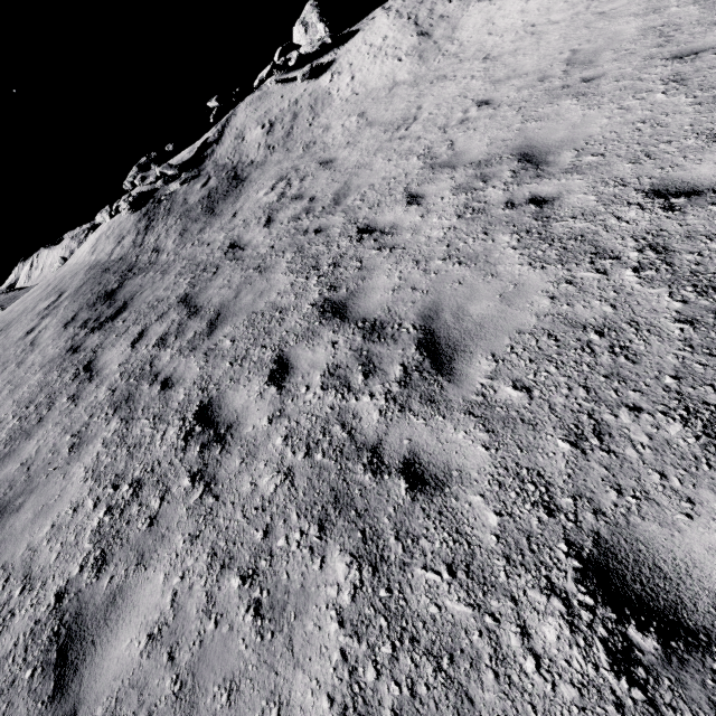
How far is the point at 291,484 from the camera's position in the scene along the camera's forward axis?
3152 millimetres

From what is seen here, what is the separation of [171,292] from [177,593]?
6.89 m

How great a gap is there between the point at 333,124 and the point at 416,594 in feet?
47.8

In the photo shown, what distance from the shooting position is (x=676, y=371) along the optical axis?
2.57 metres

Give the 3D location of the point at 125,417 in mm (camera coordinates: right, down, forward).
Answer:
(-3232, 833, 4984)

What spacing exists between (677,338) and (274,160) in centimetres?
1389

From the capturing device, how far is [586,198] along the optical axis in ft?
14.5

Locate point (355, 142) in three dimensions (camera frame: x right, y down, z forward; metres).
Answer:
(-0.08, -6.52, 10.84)

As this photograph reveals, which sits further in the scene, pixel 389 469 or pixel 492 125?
pixel 492 125

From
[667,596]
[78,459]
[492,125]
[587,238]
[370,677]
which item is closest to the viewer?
[667,596]

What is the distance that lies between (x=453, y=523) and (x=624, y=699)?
3.52 ft

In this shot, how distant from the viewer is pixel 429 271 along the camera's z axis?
471 centimetres

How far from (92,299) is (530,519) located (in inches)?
471

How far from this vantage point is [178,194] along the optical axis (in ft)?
46.0

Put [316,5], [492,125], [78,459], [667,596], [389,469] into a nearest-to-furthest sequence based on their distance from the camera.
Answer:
[667,596] → [389,469] → [78,459] → [492,125] → [316,5]

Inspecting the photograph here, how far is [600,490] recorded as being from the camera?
7.34 feet

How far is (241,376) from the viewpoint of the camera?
466cm

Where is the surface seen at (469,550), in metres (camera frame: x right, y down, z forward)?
(0.71, 1.23, 2.28)

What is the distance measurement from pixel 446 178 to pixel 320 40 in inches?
650

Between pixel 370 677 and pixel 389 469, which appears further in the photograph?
pixel 389 469

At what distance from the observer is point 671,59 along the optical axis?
592 cm

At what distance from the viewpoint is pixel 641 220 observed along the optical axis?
149 inches

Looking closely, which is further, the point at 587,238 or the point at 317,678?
the point at 587,238
